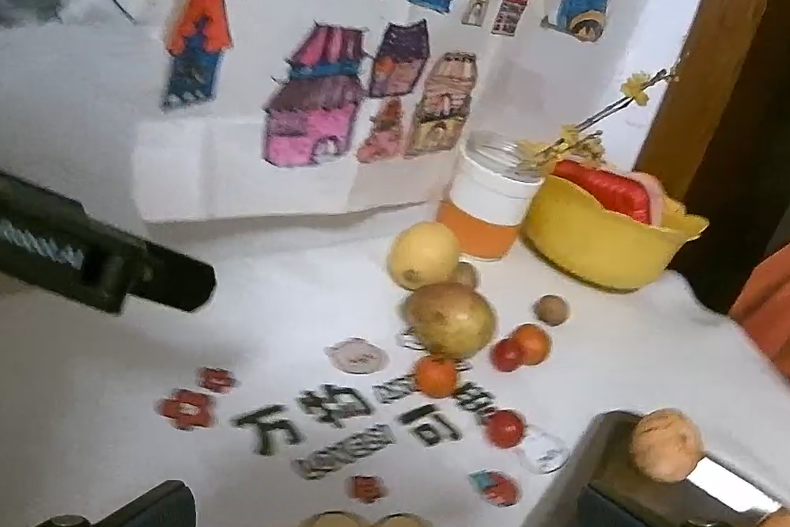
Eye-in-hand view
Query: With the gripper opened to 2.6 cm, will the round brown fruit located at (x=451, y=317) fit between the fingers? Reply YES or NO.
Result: NO
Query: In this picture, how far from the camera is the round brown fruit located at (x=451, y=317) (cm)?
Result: 39.2
